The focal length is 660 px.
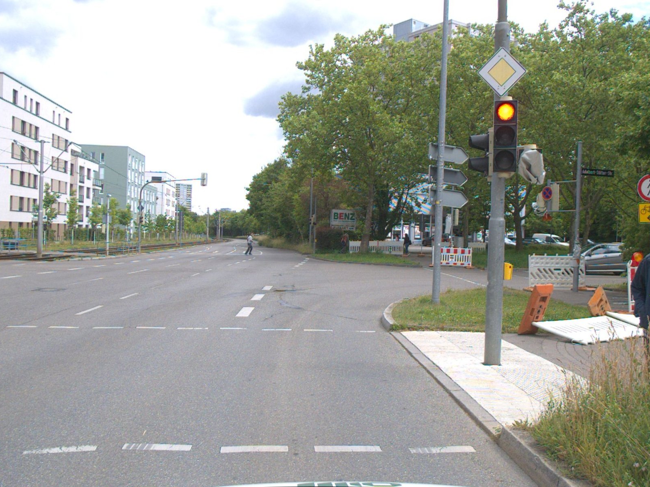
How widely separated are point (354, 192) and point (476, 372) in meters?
41.9

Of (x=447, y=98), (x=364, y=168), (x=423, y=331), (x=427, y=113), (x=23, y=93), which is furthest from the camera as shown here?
(x=23, y=93)

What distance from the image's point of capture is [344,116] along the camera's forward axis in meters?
41.7

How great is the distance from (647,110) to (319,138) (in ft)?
89.9

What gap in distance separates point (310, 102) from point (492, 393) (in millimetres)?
39049

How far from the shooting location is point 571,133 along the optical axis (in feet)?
116

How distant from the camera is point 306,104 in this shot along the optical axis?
146 ft

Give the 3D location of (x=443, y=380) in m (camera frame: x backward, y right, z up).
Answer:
(-7.15, 1.28, -1.42)

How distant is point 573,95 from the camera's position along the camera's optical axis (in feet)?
106

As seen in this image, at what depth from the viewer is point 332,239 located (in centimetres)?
5350

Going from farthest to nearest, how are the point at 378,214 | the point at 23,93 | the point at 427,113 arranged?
the point at 23,93, the point at 378,214, the point at 427,113

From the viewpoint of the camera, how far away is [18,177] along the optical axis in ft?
249

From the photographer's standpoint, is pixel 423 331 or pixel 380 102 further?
pixel 380 102

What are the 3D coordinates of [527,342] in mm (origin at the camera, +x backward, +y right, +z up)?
(-10038, 3076, -1432)

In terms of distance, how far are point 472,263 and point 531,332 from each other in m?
25.7

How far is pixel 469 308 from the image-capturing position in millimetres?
13322

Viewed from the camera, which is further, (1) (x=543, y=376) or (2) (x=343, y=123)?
(2) (x=343, y=123)

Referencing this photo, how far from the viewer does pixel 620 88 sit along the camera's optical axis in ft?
66.2

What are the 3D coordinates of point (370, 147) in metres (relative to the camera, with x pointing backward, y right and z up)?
(-50.65, 3.51, 7.07)

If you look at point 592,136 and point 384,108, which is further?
point 384,108

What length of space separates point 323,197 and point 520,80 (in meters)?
53.7

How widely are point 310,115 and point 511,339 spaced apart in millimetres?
36525

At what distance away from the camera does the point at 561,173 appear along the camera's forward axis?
37523 mm
